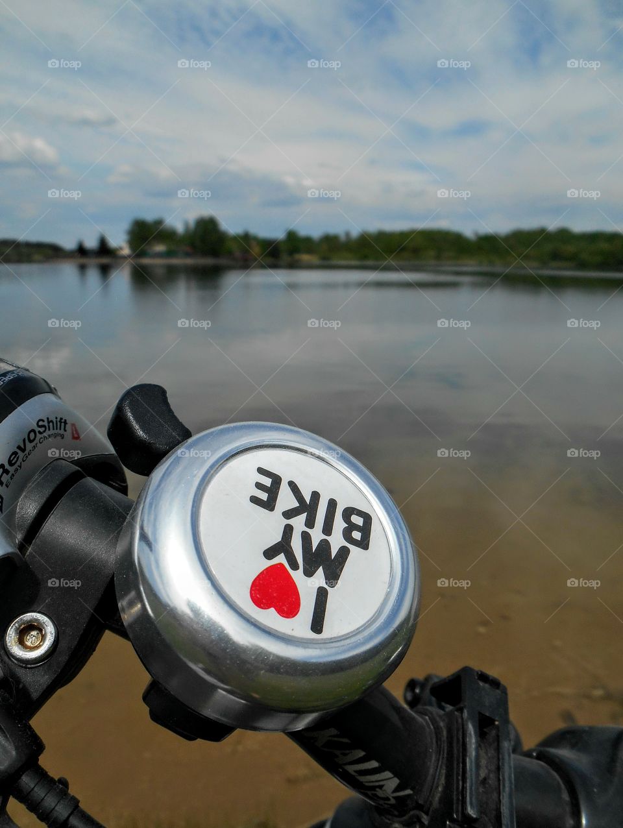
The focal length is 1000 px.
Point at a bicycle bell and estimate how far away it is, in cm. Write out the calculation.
Pixel: (265, 576)
Endpoints: (178, 447), (352, 701)
Size in the image = √((352 − 178)² + (701 − 447)²) = 308 px
Real size ≈ 5.1 cm
Depth = focal length × real size / size in the image = 1000 × 5.1 / 308 = 16.6 cm
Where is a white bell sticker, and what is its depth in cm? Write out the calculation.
Pixel: (295, 543)
Endpoints: (219, 468), (371, 618)
Size in the image = √((371 − 219)² + (618 − 468)²) = 214 px
Real size ≈ 3.7 cm
Depth = focal length × real size / size in the image = 1000 × 3.7 / 214 = 17.3 cm
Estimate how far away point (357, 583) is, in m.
0.175
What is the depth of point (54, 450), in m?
0.197
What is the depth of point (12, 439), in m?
0.185
